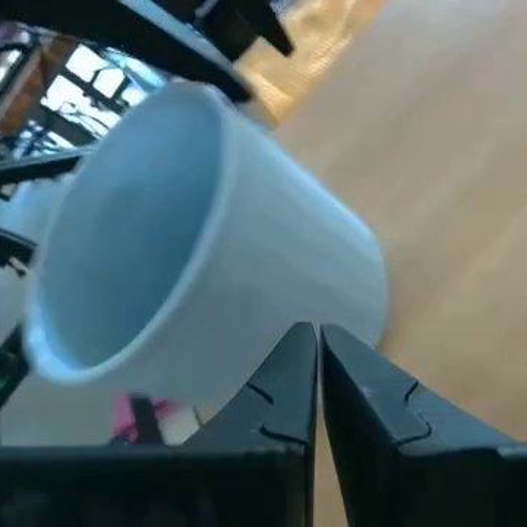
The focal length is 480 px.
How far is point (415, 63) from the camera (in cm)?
20.7
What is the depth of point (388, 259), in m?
0.18
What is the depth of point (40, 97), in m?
1.39
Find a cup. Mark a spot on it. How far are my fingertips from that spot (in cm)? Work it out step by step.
Where the fingertips would meet: pixel (329, 342), depth ≈ 10.9 cm
Cup: pixel (207, 251), depth ≈ 9.9 cm
Forward = object depth - fingertip depth = 9.9 - 10.9 = -1.0 cm
Right of the fingertips ≈ -2.6 cm
Down from the fingertips ≈ -2.1 cm
Straight-line distance = √(forward² + right² + down²) = √((-1.0)² + (-2.6)² + (-2.1)²) = 3.5 cm
